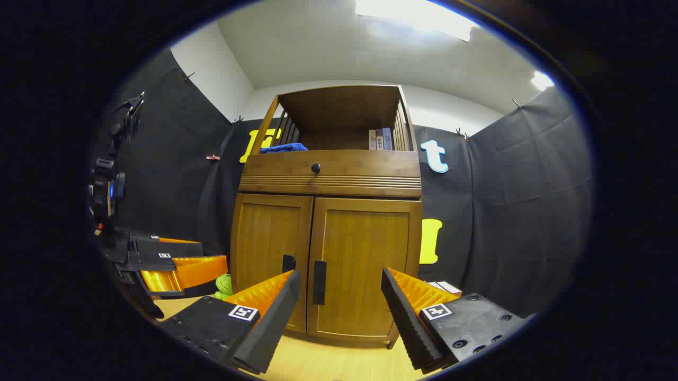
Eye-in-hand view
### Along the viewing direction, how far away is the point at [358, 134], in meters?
0.962

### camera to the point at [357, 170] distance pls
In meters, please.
0.458

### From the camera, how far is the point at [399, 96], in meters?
0.630

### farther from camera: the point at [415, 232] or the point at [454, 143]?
point at [454, 143]

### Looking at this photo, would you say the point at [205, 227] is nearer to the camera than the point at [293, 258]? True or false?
False.

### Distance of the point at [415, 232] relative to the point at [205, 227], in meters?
1.155

